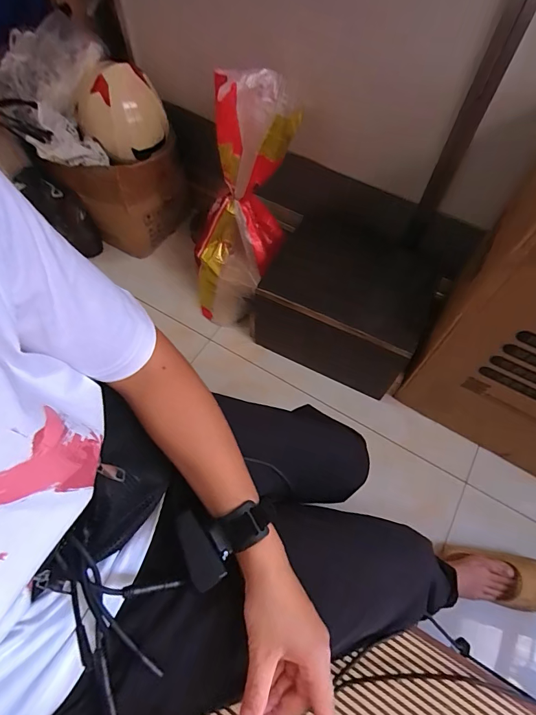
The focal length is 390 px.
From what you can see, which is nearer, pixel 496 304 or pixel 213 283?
pixel 496 304

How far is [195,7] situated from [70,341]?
103.3 cm

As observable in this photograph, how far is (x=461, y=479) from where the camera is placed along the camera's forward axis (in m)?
1.01

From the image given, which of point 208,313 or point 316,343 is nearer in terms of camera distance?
point 316,343

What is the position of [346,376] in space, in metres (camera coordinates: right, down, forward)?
(0.218, 0.053, 1.082)

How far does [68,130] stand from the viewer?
108.9cm

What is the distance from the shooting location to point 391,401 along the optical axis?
43.16 inches

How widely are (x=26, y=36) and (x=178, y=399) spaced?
1.25m

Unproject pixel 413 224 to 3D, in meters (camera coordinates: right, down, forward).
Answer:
(0.385, -0.351, 1.031)

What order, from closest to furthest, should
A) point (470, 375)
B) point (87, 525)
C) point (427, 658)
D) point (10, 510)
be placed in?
point (10, 510)
point (87, 525)
point (427, 658)
point (470, 375)

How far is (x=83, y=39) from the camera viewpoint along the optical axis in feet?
3.48

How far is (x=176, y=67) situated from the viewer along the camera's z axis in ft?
3.60

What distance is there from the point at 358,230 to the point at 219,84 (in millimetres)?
528

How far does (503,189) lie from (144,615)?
1.19 meters

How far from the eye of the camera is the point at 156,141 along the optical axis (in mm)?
1102

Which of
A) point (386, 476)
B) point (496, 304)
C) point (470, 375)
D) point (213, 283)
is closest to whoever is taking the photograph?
point (496, 304)

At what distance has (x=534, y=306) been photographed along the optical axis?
66.3 centimetres

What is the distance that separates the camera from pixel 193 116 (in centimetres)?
117.1

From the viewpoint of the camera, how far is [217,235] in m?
1.08

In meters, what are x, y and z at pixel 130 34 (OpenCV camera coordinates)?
(-0.387, -0.909, 1.097)

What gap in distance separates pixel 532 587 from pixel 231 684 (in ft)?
2.62

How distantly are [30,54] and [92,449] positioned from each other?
1274 millimetres
